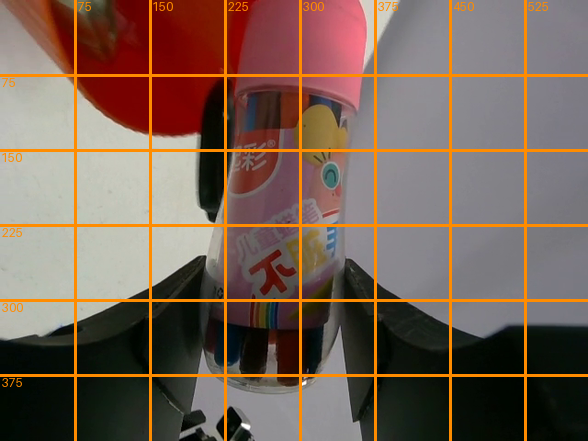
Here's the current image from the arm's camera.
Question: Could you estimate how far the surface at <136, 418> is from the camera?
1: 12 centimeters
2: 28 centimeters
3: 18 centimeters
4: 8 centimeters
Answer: 4

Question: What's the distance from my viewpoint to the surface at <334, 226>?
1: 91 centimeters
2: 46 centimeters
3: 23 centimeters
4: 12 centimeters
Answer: 4

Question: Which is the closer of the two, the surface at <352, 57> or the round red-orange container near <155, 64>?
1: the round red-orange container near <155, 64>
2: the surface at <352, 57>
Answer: 2

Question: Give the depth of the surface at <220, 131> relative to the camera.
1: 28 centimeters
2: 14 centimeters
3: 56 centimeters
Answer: 2

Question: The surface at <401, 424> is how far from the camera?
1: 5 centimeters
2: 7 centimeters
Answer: 2

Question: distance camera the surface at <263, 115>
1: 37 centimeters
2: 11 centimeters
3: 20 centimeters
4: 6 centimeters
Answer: 2

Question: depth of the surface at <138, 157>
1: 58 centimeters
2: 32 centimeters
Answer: 2

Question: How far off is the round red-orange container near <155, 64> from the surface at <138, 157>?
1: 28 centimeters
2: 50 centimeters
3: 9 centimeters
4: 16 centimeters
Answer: 4

